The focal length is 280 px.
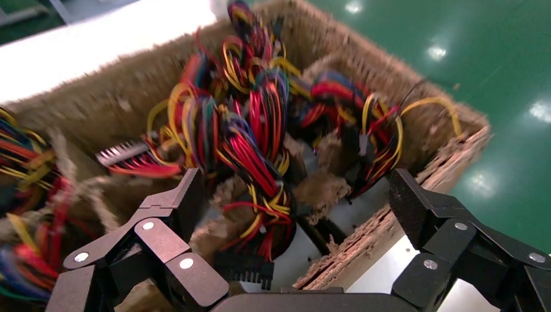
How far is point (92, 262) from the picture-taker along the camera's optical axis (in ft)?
0.273

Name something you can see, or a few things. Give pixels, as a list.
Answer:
- box (383,235)

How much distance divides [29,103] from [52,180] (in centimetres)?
6.7

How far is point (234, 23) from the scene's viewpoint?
0.921 feet

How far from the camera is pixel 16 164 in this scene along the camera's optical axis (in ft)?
0.717

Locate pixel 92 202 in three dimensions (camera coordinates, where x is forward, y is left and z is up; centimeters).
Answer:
(21.0, 13.8, -3.2)

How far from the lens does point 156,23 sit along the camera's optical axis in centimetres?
68.9

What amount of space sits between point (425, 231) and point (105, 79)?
11.08 inches

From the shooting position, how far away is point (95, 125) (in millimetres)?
266

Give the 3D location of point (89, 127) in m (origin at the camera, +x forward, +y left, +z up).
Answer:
(0.264, 0.176, 0.030)

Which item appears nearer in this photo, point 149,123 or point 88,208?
point 88,208

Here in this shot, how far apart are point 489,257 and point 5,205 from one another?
309 mm

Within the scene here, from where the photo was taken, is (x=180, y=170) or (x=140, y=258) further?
(x=180, y=170)

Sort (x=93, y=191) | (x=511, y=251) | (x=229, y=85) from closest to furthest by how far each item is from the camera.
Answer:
(x=511, y=251)
(x=93, y=191)
(x=229, y=85)

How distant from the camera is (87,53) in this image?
0.647m

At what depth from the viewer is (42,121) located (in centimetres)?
24.1

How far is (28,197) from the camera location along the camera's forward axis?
22.8 cm

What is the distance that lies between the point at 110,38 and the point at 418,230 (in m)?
0.786
